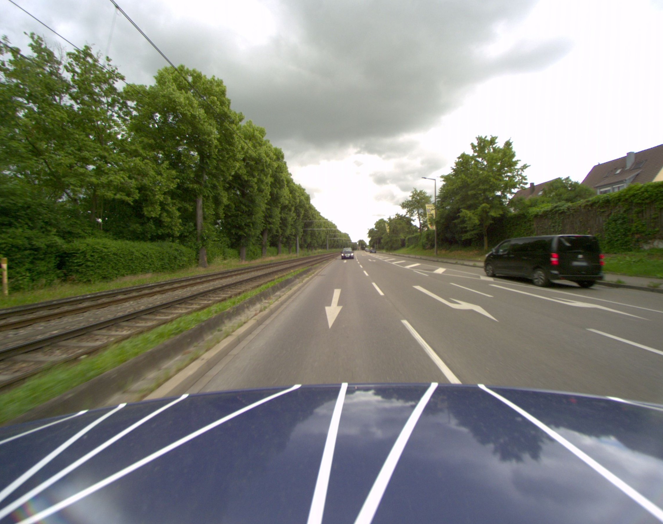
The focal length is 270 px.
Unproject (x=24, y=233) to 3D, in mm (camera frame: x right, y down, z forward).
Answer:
(-12539, -1192, 11582)

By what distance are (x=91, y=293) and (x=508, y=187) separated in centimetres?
2869

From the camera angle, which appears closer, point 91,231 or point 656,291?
point 656,291

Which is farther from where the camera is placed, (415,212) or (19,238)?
(415,212)

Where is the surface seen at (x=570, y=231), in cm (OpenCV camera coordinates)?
(1614, -204, 1695)

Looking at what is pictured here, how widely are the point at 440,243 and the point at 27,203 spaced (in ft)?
133

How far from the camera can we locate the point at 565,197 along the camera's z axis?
802 inches

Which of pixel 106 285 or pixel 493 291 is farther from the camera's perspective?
pixel 106 285

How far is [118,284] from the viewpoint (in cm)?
1383

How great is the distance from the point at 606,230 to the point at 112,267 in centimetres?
2705

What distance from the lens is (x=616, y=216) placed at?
13830 mm

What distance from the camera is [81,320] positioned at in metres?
7.66

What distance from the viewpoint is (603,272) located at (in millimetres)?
7376

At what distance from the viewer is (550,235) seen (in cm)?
1882

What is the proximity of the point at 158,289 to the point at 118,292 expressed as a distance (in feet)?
5.09

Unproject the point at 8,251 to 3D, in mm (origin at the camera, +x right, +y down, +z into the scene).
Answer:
(-12595, -422, 11119)

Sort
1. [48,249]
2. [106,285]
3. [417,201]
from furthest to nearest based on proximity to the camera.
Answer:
[417,201] → [106,285] → [48,249]

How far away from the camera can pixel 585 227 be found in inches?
625

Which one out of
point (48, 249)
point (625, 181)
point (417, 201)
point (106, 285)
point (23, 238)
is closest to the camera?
point (23, 238)

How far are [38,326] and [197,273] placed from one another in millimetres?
11952

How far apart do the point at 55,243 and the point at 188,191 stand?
10007 mm

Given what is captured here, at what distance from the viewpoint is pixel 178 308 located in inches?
356

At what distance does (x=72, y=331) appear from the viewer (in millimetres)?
6637
